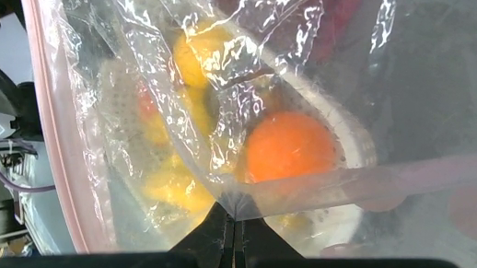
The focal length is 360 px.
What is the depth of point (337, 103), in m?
0.325
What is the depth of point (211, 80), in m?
0.351
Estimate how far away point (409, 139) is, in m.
0.291
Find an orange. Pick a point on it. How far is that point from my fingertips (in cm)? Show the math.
Where the fingertips would meet: at (236, 201), depth ≈ 14.9 cm
Orange: at (290, 145), depth ≈ 31.3 cm
Ahead = object depth - fingertip depth = 31.3 - 14.9 = 16.4 cm
Right of the fingertips ≈ 4.3 cm
Down from the fingertips ≈ -2.9 cm
Total distance = √(ahead² + right² + down²) = √(16.4² + 4.3² + (-2.9)²) = 17.2 cm
